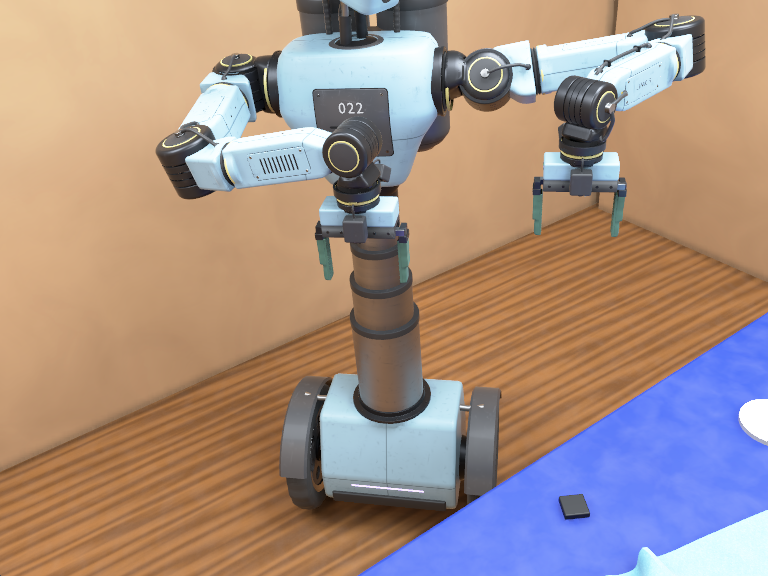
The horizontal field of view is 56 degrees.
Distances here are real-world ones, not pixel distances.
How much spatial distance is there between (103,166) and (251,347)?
2.788ft

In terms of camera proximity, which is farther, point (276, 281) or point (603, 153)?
point (276, 281)

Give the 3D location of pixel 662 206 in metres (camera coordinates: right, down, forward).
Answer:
(1.172, -0.343, 3.039)

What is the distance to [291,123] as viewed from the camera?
136.5 centimetres

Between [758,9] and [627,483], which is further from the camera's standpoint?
[758,9]

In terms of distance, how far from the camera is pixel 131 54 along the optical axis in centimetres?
193.3

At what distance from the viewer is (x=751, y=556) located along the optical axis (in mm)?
917

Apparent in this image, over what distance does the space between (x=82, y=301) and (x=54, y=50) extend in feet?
2.36

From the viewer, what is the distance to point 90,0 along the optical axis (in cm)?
182.3

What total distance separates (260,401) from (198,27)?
1177 mm

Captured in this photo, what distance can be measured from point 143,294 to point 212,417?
45.8 centimetres

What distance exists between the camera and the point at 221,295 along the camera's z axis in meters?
2.42

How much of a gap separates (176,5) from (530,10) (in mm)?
1339

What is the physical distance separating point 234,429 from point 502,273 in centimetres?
126.5

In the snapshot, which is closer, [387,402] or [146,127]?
[387,402]

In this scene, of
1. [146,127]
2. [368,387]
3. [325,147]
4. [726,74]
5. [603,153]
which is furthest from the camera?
[726,74]

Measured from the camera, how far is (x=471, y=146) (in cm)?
278.2

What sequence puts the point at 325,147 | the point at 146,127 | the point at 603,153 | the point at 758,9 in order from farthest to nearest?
the point at 758,9
the point at 146,127
the point at 603,153
the point at 325,147

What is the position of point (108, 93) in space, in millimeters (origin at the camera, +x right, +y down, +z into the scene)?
(-740, -523, 1942)

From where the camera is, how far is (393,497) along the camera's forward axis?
1826mm

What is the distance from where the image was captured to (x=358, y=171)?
1.00m

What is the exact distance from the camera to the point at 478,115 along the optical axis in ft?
8.97

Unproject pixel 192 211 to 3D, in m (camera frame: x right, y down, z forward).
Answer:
(-0.591, -0.236, 2.228)
